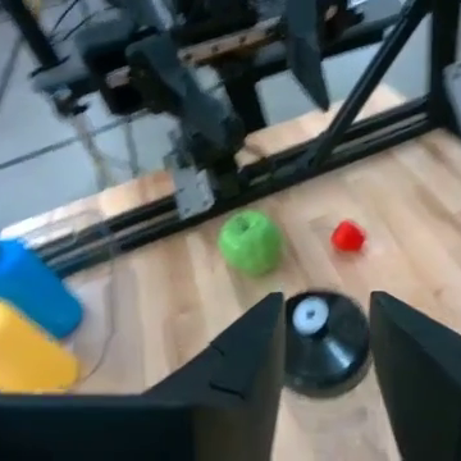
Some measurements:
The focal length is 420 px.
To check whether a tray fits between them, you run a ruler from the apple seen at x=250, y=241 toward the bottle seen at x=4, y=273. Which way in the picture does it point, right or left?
Left
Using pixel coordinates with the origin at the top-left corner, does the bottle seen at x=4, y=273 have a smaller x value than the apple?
Yes
